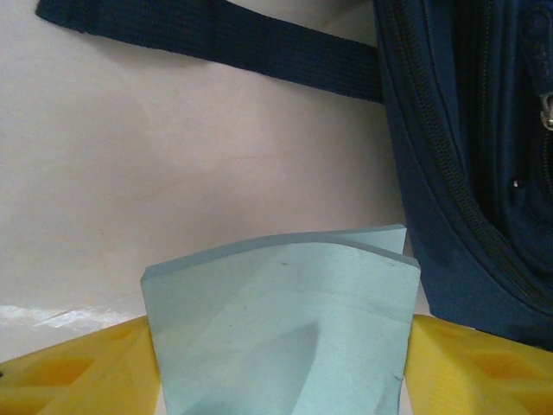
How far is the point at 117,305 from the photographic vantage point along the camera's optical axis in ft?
0.503

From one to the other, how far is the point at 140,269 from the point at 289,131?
9.7 centimetres

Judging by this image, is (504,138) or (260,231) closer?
(504,138)

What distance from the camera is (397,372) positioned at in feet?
0.292

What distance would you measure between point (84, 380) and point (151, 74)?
11.7cm

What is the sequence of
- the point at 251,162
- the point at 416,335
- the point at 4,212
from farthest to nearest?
the point at 251,162 → the point at 4,212 → the point at 416,335

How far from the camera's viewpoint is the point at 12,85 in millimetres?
120

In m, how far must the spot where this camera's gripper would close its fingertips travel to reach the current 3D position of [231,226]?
0.083

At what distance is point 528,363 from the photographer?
66mm

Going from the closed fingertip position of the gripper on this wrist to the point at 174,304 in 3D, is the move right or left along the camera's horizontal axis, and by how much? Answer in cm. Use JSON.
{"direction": "left", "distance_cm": 2.6}

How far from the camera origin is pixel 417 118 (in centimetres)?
12.7

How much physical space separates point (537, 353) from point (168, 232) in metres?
0.137

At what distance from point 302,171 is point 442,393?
12.5cm

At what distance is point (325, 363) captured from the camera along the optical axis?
87mm

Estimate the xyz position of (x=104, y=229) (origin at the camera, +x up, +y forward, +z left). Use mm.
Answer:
(-10, 144, 73)

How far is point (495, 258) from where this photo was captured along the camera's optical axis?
0.469ft

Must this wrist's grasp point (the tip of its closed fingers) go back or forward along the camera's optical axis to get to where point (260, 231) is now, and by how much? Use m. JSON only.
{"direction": "forward", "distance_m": 0.083}

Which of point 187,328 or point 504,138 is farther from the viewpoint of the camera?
point 504,138

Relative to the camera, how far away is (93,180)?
13.8 centimetres

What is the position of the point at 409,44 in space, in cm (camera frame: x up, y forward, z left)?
(5.7, 11.7, -4.6)

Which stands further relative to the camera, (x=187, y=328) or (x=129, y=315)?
(x=129, y=315)

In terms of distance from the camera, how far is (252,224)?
17.4cm

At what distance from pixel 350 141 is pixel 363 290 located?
0.122 meters

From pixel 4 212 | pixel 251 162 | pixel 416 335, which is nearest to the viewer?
pixel 416 335

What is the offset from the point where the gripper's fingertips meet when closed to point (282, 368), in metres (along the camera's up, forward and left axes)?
(-0.007, -0.007, 0.000)

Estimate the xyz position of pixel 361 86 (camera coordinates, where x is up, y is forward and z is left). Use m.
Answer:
(0.061, 0.171, -0.043)
